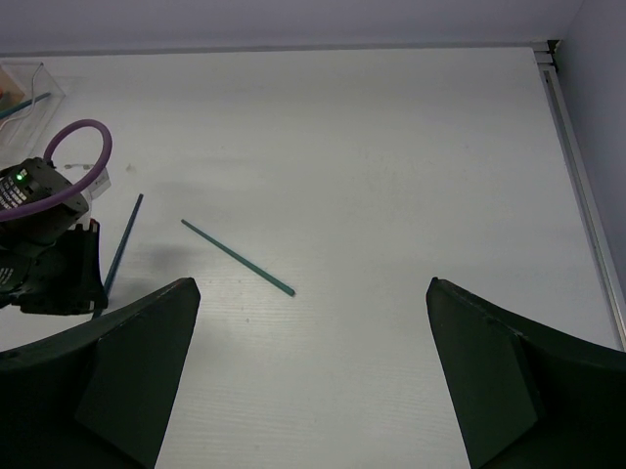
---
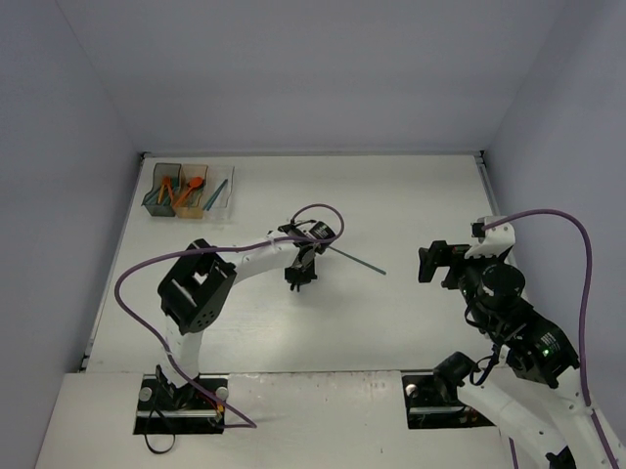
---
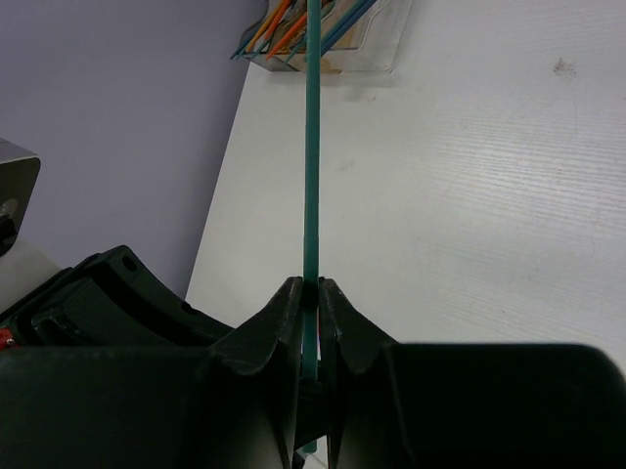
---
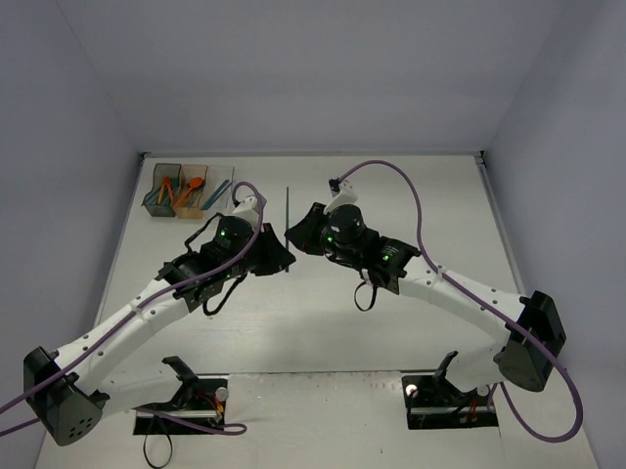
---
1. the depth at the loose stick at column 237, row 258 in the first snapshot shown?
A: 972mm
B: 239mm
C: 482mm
C
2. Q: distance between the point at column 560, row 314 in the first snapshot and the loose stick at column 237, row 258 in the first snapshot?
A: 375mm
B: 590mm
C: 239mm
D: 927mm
A
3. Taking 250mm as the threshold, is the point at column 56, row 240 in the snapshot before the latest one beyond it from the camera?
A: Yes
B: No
A
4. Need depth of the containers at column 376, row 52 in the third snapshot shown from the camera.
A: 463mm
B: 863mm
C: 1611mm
A
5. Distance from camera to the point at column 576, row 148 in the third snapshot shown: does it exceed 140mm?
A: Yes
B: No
A
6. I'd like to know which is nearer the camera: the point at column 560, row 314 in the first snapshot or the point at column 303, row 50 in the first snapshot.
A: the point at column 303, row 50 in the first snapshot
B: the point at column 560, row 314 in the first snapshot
B
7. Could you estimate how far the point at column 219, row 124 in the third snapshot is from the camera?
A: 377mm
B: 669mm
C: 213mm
B
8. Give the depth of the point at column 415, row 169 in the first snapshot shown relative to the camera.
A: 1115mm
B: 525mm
B
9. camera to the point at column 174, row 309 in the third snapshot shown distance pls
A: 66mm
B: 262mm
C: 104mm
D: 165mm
D
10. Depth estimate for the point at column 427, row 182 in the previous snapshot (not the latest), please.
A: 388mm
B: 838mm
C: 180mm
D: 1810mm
A
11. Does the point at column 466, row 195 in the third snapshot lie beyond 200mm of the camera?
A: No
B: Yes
B
